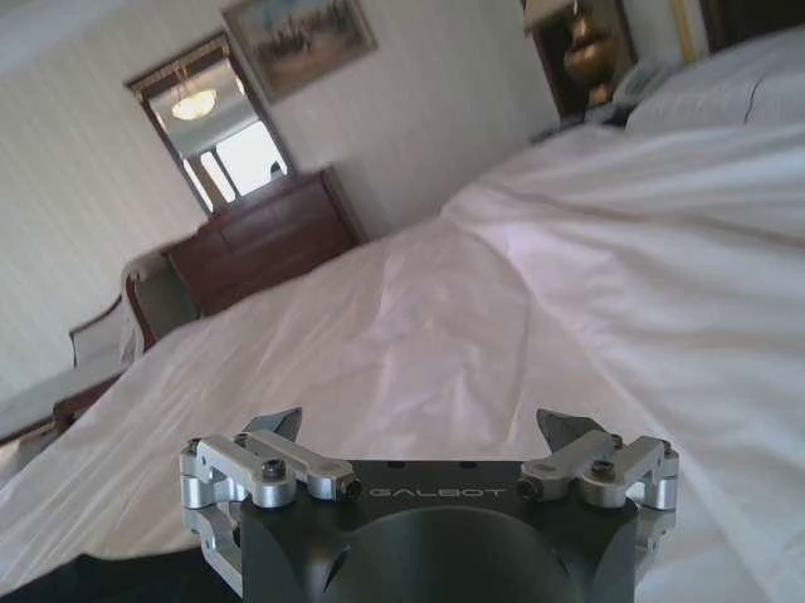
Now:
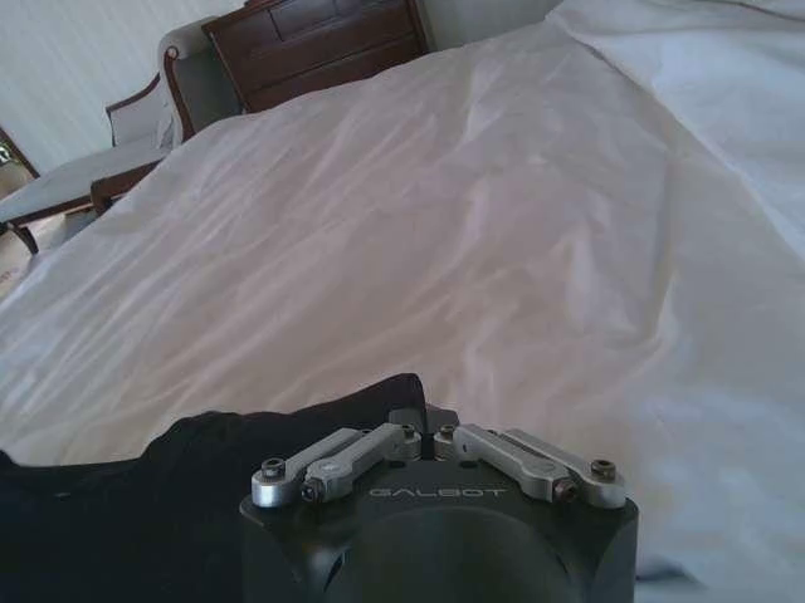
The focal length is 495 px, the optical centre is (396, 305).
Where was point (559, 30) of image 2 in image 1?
[448, 222]
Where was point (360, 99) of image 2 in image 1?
[298, 295]
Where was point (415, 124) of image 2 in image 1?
[341, 310]
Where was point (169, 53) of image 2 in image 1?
[130, 277]
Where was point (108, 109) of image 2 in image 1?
[71, 333]
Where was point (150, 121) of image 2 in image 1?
[111, 338]
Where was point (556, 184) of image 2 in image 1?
[443, 341]
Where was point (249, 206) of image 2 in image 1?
[205, 399]
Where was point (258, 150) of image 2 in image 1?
[212, 350]
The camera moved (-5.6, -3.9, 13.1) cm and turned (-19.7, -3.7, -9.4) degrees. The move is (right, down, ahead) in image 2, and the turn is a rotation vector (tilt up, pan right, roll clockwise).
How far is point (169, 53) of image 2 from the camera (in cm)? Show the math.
Same point in image 1: (130, 277)
Lens distortion: small
With the camera's turn undone = (130, 277) rotated by (19.7, 3.7, 9.4) degrees = (169, 55)
Shift in y = 55 - 53 = 2 px, too small to triangulate
Depth ≈ 250.8 cm
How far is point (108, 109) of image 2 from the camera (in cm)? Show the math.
Same point in image 1: (71, 333)
Lens distortion: small
With the camera's turn undone = (71, 333) rotated by (19.7, 3.7, 9.4) degrees = (112, 108)
Shift in x = 112 - 108 = 4 px, too small to triangulate
Depth ≈ 337.7 cm
